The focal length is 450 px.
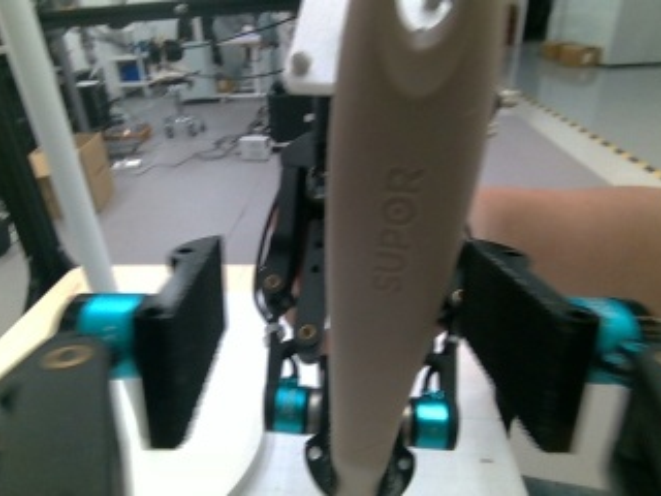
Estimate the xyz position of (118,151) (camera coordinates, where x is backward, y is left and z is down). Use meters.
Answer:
(-3.422, 1.673, -0.759)

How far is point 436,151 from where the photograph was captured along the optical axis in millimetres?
81

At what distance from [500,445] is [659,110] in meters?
4.311

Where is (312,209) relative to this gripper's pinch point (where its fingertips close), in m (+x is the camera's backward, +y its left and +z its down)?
(-0.059, 0.009, -0.022)

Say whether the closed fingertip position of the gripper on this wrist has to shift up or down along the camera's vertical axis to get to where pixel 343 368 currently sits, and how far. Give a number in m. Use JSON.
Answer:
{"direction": "down", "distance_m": 0.021}

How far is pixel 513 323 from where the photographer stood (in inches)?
3.44

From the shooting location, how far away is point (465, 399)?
1.437ft

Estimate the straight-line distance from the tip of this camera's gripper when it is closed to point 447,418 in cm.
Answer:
6.1

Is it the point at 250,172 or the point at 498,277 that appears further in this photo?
the point at 250,172

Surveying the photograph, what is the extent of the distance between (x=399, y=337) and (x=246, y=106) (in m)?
4.846

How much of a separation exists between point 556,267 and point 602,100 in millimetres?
4577

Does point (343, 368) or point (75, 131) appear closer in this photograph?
point (343, 368)

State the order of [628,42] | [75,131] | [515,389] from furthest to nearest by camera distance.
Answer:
[628,42] → [75,131] → [515,389]

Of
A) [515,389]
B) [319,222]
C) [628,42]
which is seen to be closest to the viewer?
[515,389]

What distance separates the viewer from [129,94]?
4565 millimetres

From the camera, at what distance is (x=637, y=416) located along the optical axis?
6.4cm

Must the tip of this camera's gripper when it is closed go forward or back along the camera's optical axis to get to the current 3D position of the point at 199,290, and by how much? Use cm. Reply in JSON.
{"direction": "back", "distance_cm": 2.5}

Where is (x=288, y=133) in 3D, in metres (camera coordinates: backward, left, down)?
(-3.181, 0.307, -0.816)

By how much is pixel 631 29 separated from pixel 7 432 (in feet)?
19.495

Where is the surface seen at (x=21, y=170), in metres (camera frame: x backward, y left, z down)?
(-1.192, 0.866, -0.217)

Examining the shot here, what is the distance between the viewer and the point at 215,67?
4.301m

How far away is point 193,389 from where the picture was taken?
3.27 inches

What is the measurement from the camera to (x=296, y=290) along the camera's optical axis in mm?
163

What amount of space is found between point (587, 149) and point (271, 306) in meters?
3.453

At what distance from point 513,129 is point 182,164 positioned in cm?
252.9

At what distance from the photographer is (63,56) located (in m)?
3.106

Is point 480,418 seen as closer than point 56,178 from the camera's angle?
No
